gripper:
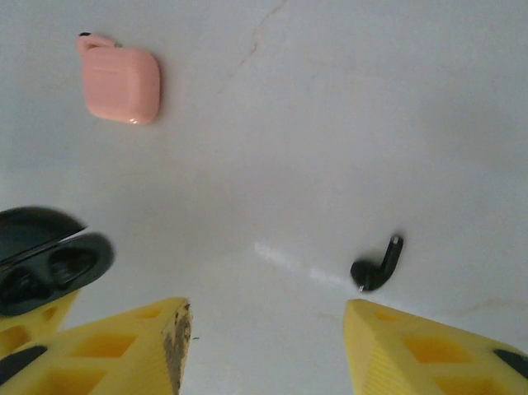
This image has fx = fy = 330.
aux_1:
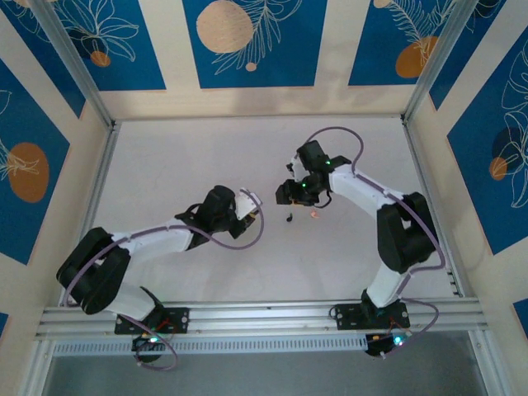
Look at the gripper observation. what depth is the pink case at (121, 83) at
7.5 inches
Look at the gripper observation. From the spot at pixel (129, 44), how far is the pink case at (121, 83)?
1.4 inches
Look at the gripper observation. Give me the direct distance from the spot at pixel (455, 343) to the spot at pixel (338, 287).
4.3 inches
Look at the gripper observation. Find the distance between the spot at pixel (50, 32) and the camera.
9.6 inches
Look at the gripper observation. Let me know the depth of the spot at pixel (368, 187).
6.1 inches
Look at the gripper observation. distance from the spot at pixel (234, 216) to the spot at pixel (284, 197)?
1.5 inches
